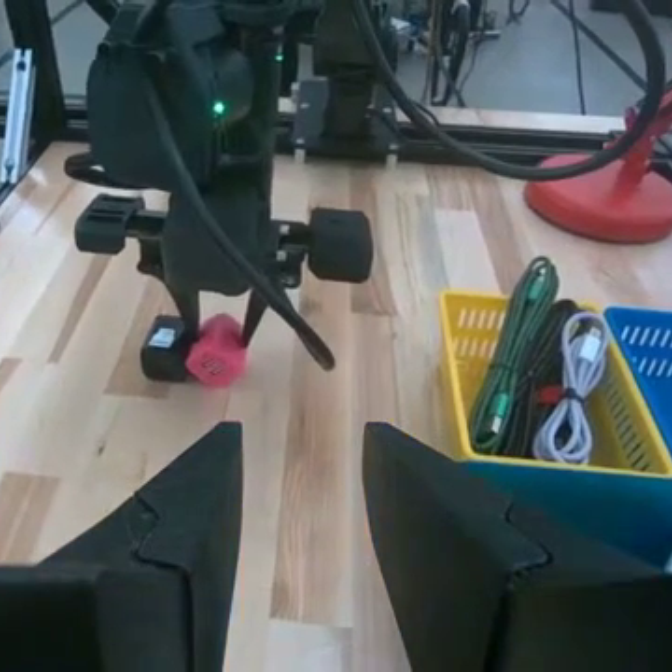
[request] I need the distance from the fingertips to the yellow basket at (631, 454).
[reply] 327 mm
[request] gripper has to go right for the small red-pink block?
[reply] nope
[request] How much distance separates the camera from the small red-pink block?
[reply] 424 mm
